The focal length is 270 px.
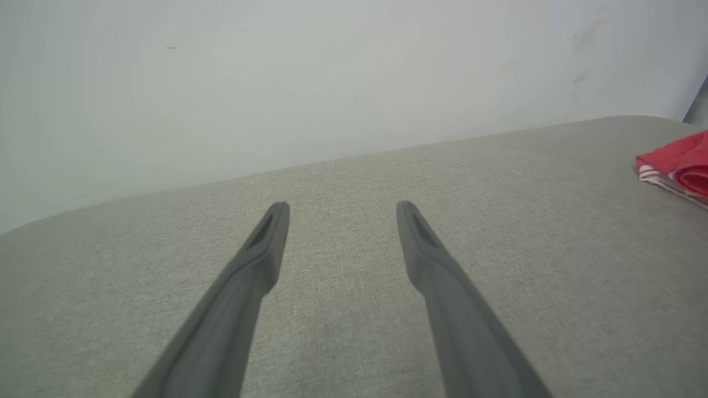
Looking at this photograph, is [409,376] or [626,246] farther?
[626,246]

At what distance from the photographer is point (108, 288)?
8.25 inches

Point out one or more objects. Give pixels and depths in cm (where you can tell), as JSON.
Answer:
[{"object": "garment", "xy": [677, 166]}, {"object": "pale wall", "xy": [277, 83], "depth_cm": 49.2}]

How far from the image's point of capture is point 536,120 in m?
0.654

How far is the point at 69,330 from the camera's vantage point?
0.583 ft

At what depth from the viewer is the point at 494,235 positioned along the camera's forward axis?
0.221 meters

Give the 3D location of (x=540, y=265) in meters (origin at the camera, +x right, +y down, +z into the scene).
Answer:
(0.136, 0.055, 0.192)

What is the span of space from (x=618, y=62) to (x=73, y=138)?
3.900ft

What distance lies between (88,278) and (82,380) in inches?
4.22

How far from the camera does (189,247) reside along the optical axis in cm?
24.4

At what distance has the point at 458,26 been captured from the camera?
511mm

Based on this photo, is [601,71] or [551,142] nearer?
[551,142]

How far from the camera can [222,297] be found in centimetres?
6.7

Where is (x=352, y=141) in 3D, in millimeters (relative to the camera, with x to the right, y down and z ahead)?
(-2, -104, 576)

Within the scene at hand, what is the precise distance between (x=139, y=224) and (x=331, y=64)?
0.391 metres

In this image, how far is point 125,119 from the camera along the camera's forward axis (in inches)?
18.40

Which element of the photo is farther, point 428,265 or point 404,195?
point 404,195

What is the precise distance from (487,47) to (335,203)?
49.8cm
